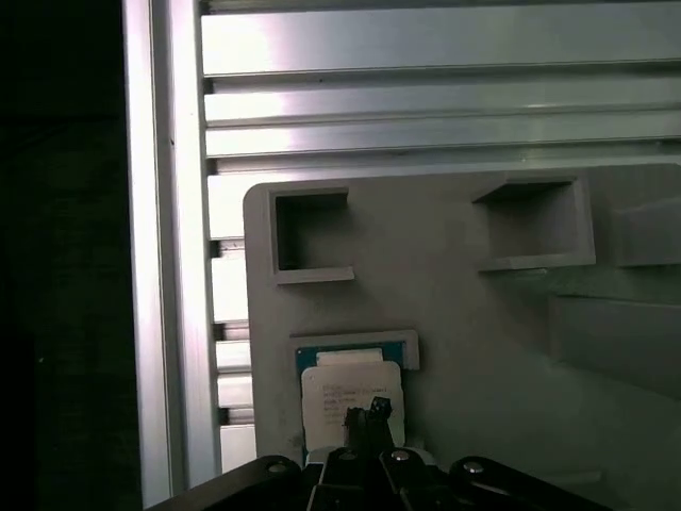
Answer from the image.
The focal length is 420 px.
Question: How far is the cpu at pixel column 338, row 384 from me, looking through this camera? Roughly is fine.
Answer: Approximately 18 centimeters.

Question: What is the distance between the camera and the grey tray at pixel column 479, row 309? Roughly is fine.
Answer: Approximately 20 centimeters.

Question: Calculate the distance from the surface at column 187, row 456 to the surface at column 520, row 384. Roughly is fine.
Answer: Approximately 16 centimeters.

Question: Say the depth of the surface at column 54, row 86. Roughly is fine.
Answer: Approximately 103 centimeters.

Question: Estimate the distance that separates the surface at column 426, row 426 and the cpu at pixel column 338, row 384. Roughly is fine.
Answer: Approximately 5 centimeters.

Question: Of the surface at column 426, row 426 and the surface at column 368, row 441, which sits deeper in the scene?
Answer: The surface at column 426, row 426.

